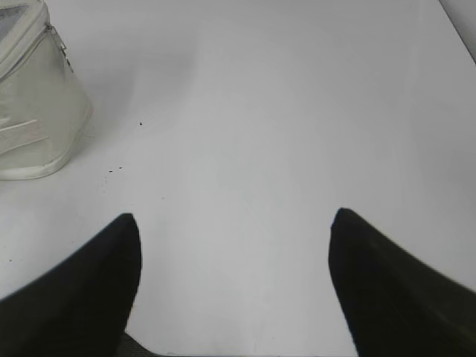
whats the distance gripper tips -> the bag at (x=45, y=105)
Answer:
35.0 centimetres
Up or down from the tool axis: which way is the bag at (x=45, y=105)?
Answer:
down
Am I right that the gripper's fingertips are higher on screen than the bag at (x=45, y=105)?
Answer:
no
